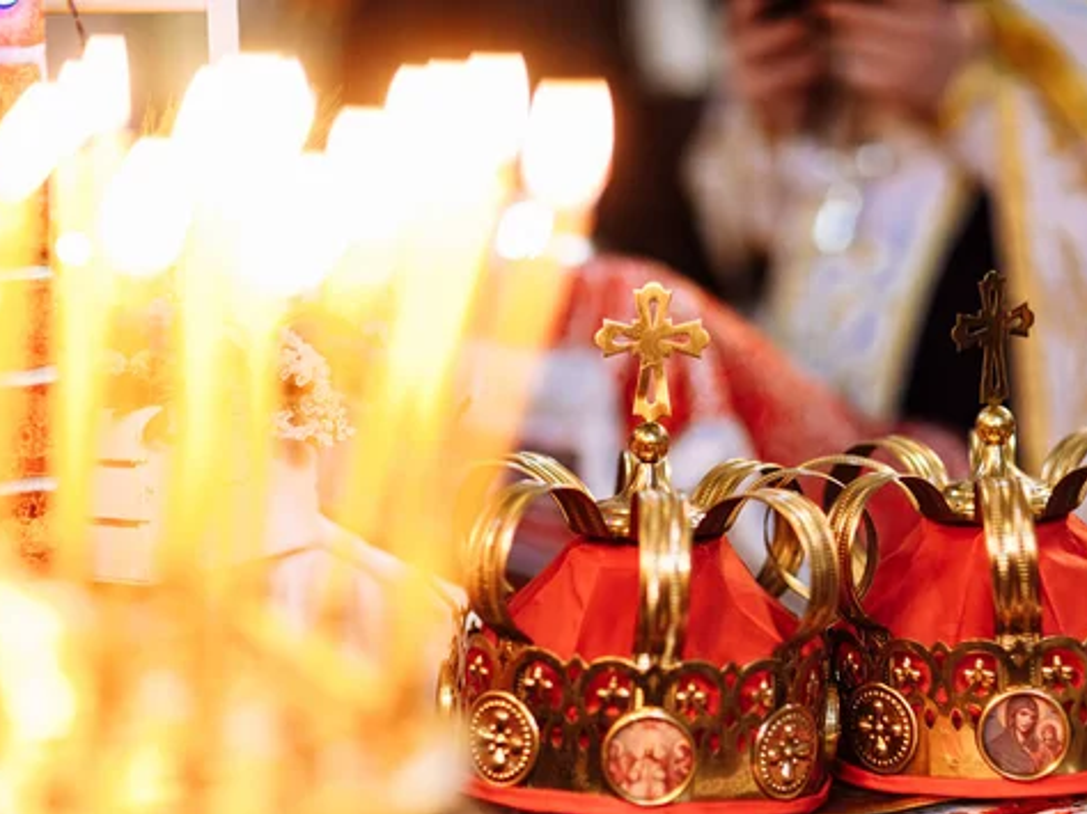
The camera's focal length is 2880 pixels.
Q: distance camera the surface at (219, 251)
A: about 157.2 centimetres
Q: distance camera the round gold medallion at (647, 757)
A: about 141.9 centimetres
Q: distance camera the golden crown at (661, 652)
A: about 141.6 centimetres
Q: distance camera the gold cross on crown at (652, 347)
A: about 150.4 centimetres
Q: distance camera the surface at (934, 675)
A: about 149.1 centimetres
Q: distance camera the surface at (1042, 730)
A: about 148.6 centimetres
